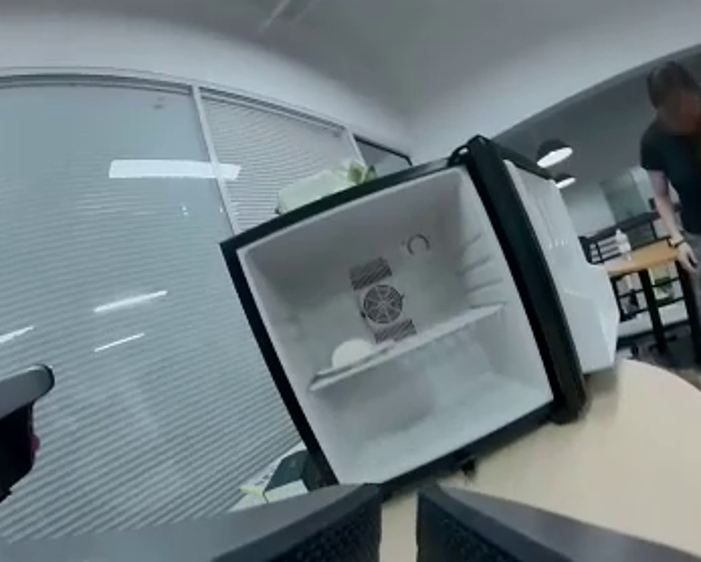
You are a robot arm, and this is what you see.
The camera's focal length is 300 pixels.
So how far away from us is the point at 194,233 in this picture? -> 114.9 centimeters
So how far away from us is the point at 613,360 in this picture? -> 37.5 centimeters
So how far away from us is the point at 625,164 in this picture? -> 222.4 centimeters
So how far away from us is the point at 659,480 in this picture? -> 18.7 centimeters
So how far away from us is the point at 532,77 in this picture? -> 219.6 centimeters
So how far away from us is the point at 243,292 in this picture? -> 46.0 centimeters
